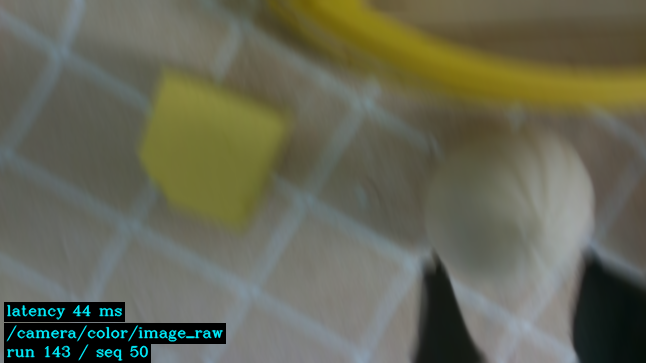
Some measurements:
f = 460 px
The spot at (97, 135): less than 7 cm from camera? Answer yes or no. no
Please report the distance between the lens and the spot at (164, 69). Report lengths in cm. 16.8
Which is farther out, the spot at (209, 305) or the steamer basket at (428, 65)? spot at (209, 305)
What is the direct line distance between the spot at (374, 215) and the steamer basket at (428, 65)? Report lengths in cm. 8.9
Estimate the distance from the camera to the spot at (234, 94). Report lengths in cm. 13.6
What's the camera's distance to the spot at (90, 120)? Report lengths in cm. 17.2
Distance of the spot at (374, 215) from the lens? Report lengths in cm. 17.5
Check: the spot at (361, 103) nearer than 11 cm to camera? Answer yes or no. no
